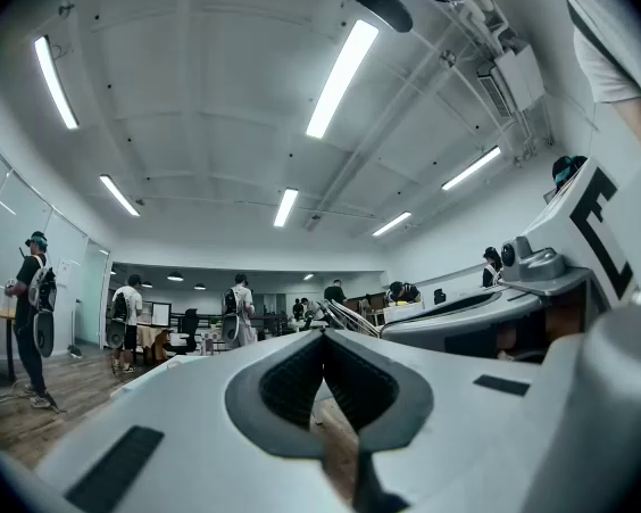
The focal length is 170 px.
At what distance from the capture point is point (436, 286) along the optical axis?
416.0cm

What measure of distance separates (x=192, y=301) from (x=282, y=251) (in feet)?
14.105

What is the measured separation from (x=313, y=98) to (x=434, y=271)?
4746 millimetres

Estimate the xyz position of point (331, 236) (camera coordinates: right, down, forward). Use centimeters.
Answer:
(33.1, -62.5, 518.4)

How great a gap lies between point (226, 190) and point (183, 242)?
1.704 m

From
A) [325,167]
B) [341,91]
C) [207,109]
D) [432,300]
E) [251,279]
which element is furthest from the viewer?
[251,279]

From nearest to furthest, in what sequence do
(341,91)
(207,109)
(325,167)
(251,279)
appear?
(341,91), (207,109), (325,167), (251,279)

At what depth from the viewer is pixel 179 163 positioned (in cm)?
239.9

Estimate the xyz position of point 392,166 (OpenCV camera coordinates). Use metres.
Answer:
(1.351, -1.662, 2.817)

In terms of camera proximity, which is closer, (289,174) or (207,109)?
(207,109)

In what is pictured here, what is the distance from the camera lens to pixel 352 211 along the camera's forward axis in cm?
427.9

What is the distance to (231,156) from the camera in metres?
2.548

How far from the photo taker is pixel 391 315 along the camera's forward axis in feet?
6.449

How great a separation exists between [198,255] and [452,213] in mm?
6478

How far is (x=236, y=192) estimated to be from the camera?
136.67 inches

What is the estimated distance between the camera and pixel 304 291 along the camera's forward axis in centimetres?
618.1

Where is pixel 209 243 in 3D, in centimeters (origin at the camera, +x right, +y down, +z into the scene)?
(-272.0, -28.5, 376.5)

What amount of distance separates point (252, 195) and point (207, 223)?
4.862 ft

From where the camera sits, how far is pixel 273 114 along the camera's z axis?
75.83 inches

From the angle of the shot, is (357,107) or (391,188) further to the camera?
(391,188)

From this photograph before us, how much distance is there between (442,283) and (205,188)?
20.621 feet

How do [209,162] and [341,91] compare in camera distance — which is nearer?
[341,91]

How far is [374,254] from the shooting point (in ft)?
18.449
